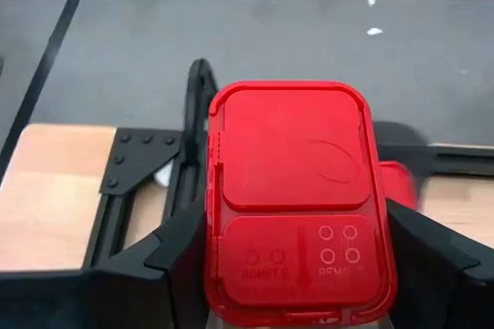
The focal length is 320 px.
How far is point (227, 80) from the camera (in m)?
1.32
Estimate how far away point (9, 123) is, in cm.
137.9
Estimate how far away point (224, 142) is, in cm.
9.0
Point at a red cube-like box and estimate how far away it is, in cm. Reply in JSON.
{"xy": [296, 190], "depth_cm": 8.4}
